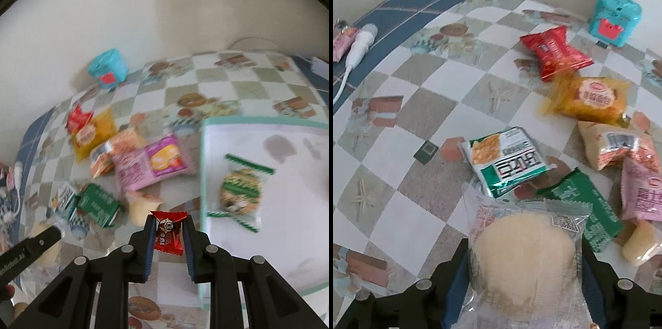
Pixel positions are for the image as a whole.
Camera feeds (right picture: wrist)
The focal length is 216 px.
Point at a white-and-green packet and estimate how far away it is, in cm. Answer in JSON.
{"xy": [504, 161], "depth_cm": 18.8}
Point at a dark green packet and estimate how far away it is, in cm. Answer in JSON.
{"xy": [599, 217], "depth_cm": 18.5}
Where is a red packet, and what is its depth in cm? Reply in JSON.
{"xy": [555, 52], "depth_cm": 23.4}
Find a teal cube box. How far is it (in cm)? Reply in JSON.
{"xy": [616, 17], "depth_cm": 24.5}
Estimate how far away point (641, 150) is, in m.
0.20
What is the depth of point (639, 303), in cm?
6.2
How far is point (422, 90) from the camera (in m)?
0.24
